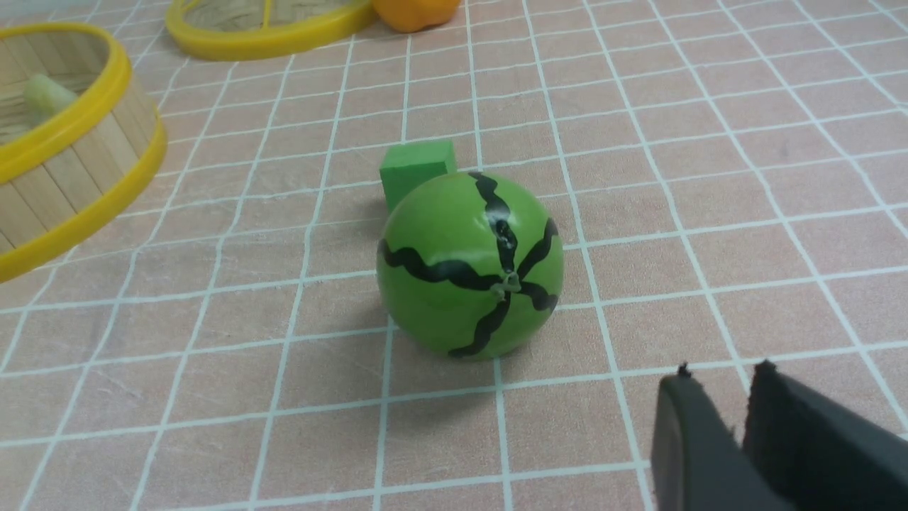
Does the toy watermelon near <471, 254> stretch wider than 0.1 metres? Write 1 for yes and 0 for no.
0
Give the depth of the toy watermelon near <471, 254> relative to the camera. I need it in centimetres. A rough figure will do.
23
